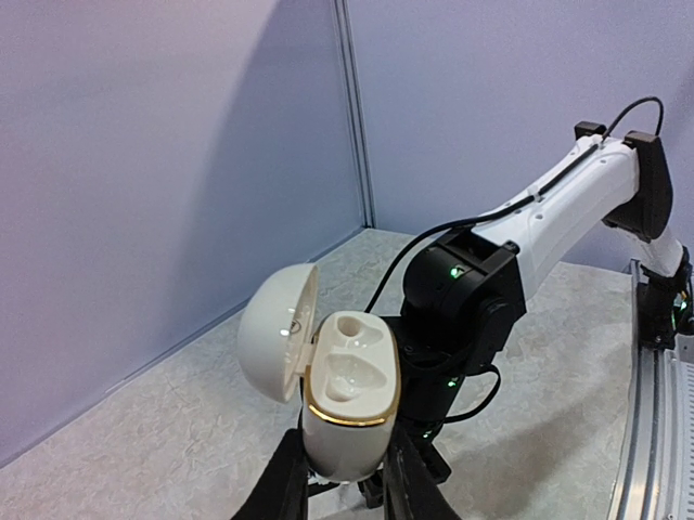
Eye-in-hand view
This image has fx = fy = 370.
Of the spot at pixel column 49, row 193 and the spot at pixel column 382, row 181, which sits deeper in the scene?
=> spot at pixel column 382, row 181
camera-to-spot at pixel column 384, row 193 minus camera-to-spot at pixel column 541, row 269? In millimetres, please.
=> 795
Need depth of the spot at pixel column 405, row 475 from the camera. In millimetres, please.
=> 69
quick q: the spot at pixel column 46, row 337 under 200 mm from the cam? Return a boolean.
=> false
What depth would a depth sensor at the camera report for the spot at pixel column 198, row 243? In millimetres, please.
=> 677
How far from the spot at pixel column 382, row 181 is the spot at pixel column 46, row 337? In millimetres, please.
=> 895
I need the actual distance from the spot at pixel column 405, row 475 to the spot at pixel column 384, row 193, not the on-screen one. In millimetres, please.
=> 1003
